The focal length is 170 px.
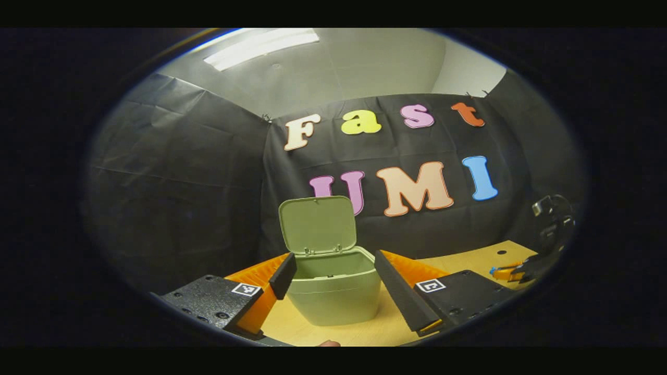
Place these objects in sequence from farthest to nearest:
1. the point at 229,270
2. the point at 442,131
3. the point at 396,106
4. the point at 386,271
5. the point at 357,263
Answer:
1. the point at 396,106
2. the point at 442,131
3. the point at 229,270
4. the point at 357,263
5. the point at 386,271

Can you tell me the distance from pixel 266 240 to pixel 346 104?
1.193 m

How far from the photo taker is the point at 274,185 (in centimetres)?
101.2

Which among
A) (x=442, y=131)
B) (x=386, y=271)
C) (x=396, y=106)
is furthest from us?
(x=396, y=106)

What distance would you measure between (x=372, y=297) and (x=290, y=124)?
129.8 cm

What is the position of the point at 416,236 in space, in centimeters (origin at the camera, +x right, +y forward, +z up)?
(40.3, 70.2, -26.0)

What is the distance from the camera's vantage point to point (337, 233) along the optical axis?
424 mm

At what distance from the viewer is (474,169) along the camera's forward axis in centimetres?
62.3

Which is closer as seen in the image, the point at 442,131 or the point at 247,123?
the point at 442,131

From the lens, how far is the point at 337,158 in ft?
3.020

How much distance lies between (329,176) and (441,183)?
23.29 inches

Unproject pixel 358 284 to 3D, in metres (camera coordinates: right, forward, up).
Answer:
(0.043, 0.233, -0.181)

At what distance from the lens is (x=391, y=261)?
120 mm

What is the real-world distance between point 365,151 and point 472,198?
0.660 metres

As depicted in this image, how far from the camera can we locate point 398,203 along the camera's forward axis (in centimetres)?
74.3

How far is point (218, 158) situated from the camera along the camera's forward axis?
0.732 metres

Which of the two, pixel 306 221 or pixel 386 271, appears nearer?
pixel 386 271

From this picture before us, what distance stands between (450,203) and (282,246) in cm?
96.3

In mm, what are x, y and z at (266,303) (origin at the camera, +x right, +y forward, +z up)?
(-41, 72, -80)

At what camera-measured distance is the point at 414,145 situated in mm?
796

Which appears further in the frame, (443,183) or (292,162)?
(292,162)

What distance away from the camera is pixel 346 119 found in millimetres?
1011

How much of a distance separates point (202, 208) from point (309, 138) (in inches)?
31.87
